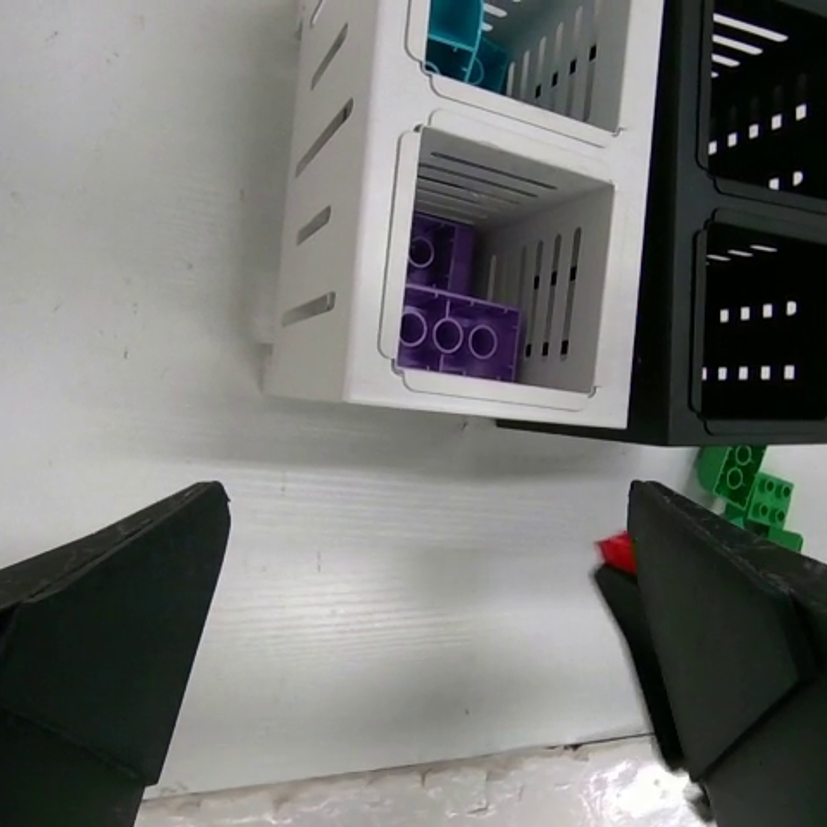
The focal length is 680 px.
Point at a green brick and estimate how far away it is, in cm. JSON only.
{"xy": [726, 472], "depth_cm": 41.3}
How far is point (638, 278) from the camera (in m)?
0.241
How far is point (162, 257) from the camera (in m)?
0.292
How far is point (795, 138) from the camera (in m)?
0.299
